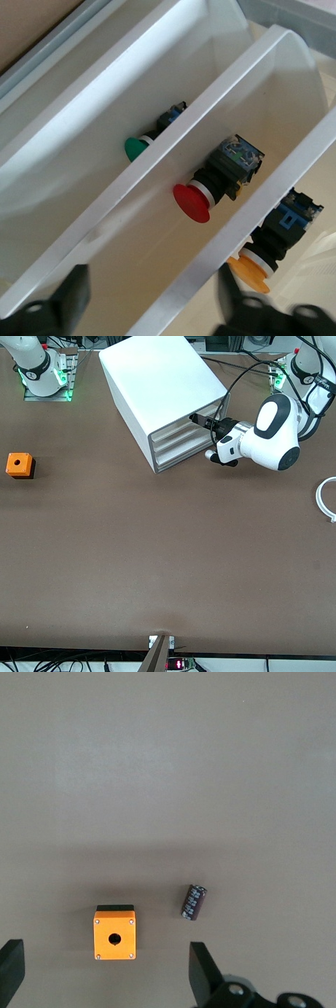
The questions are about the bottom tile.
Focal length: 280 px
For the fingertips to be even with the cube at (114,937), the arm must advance 0.33 m.
